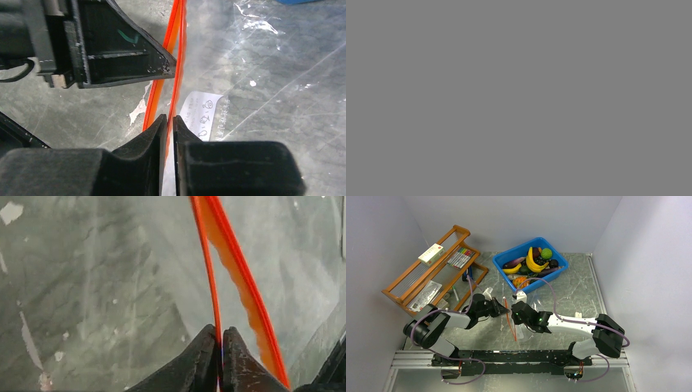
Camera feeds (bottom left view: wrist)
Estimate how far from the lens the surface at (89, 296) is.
0.173 metres
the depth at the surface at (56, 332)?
0.162 metres
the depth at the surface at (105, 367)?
0.184 metres
